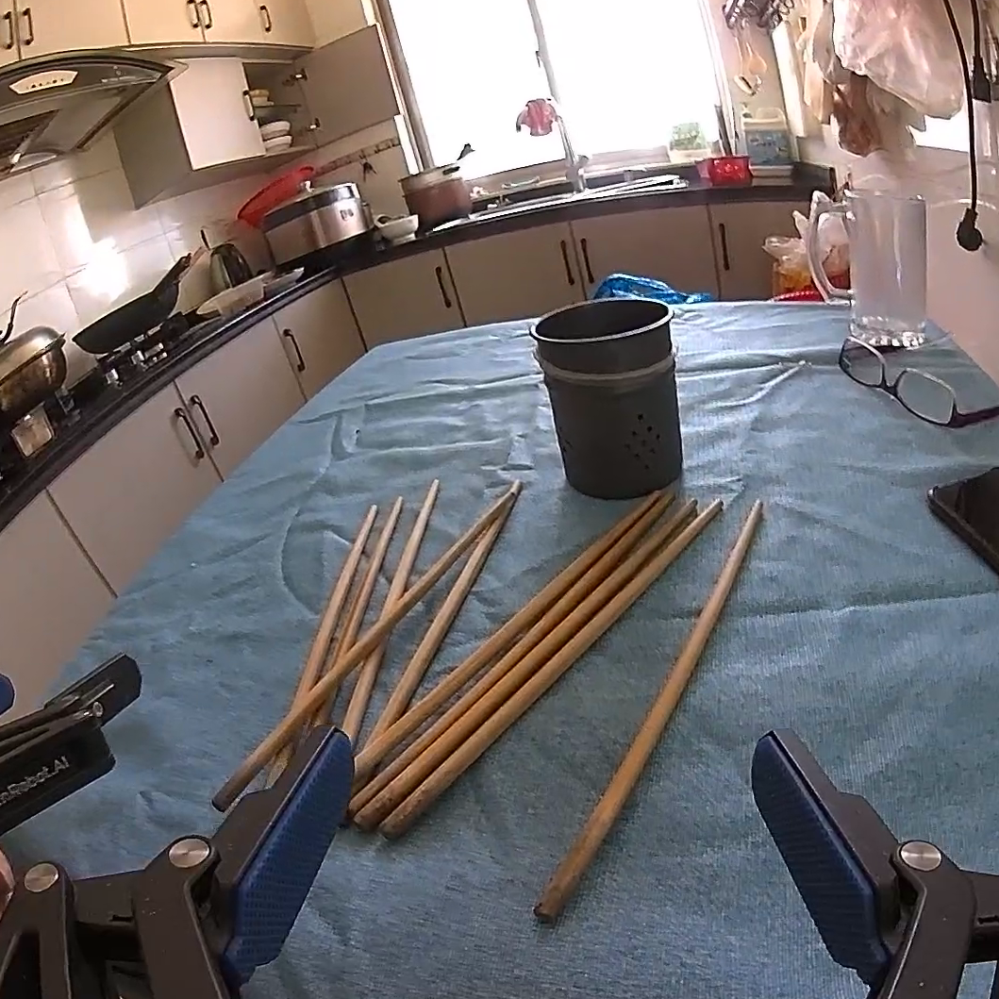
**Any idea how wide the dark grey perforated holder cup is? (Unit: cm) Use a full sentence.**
The real width of the dark grey perforated holder cup is roughly 7.2 cm.

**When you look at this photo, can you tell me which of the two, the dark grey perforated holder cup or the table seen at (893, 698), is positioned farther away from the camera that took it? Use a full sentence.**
For the dark grey perforated holder cup versus the table, the deeper object is the dark grey perforated holder cup.

